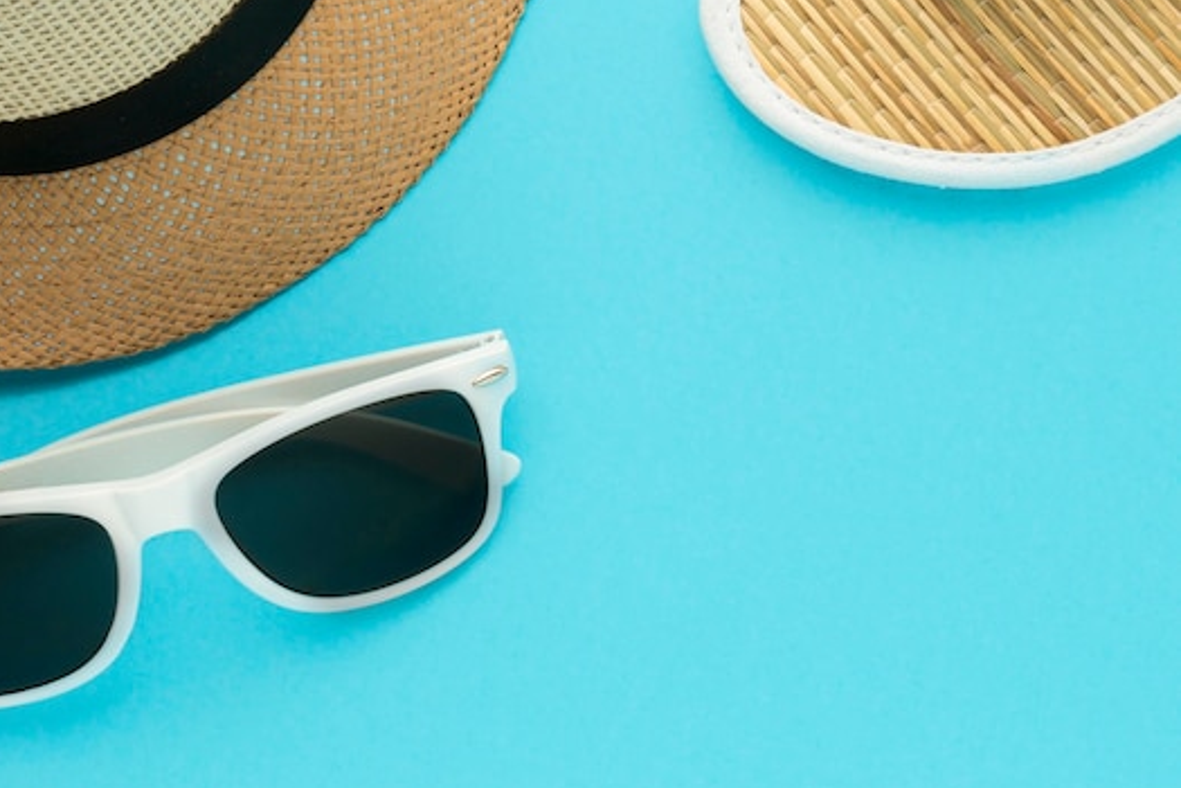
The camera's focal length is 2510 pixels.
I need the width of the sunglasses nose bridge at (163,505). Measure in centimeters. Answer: About 1.5 centimeters.
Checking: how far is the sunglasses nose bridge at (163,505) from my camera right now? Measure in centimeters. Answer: About 47.6 centimeters.
